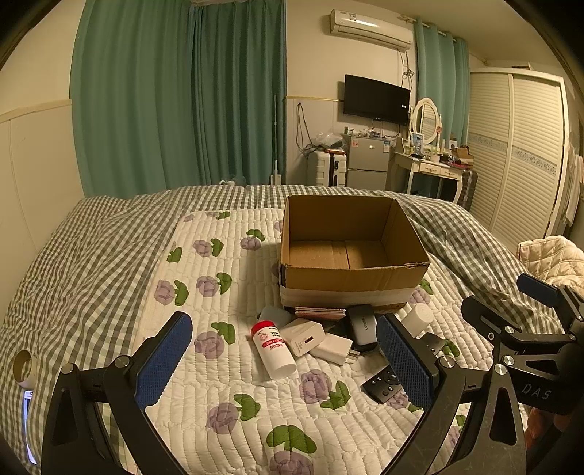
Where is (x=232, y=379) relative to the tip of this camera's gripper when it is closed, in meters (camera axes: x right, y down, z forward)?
(-0.064, 0.128, 0.115)

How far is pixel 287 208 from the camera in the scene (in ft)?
1.283

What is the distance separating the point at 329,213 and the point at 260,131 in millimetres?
2023

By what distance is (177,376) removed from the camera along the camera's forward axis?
230mm

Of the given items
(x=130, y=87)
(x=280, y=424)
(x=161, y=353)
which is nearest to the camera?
(x=161, y=353)

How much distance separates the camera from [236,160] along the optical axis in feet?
7.182

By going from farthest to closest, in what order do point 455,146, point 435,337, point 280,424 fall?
point 455,146, point 435,337, point 280,424

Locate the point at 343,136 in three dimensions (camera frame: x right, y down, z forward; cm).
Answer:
(54.8, -104.0, 181.8)

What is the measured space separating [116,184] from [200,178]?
1321mm

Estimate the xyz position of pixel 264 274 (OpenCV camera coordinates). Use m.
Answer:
(-0.035, 0.044, 0.413)

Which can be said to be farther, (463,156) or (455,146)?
(455,146)

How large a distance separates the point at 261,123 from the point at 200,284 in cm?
214.1

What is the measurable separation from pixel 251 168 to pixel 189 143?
0.702m

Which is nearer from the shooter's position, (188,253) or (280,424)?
(280,424)

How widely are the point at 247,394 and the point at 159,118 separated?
1739mm

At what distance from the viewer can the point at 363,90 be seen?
5.585 feet

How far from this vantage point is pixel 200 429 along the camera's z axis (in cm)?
17.2

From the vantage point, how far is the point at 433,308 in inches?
12.70

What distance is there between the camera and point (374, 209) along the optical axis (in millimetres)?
425

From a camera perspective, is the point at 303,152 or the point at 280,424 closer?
the point at 280,424

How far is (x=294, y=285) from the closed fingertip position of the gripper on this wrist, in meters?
0.172

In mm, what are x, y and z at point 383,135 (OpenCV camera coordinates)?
(1058, -1219, 1983)

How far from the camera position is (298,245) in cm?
47.5

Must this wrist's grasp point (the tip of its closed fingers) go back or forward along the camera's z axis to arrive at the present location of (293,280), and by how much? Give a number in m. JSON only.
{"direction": "forward", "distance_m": 0.165}

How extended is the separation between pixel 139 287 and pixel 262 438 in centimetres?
27.0

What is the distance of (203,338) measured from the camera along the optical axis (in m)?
0.279

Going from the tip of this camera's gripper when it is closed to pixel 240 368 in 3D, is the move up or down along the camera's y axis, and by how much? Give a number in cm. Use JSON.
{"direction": "down", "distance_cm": 11.6}
